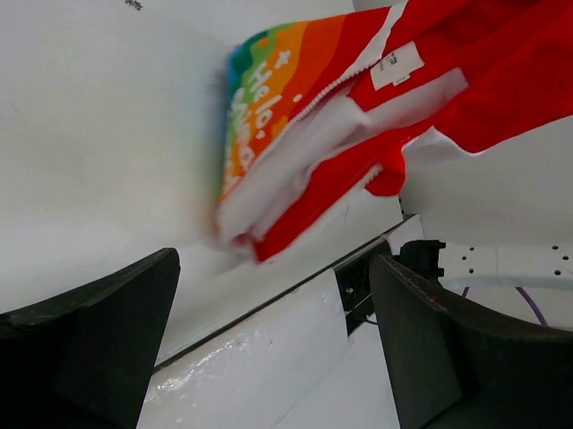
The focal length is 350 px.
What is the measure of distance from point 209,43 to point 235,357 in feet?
1.310

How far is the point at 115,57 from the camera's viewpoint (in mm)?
362

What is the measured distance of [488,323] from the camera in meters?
0.073

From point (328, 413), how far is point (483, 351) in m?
0.551

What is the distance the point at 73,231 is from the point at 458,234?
0.786m

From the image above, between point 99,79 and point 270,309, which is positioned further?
point 270,309

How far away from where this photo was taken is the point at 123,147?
1.170ft

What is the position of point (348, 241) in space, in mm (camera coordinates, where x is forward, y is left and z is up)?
(639, -113, -43)

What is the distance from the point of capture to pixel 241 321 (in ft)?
1.436

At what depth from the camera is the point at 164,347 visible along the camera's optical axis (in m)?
0.361

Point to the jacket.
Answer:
(358, 107)

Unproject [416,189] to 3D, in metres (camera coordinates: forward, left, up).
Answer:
(0.867, -0.322, 0.069)

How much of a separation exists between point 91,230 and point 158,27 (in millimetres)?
249

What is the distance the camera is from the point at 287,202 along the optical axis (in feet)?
1.093

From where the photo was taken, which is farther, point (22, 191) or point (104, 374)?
point (22, 191)

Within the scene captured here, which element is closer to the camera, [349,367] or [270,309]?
[270,309]

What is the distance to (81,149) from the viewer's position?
0.327 meters

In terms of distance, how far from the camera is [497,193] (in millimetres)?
750
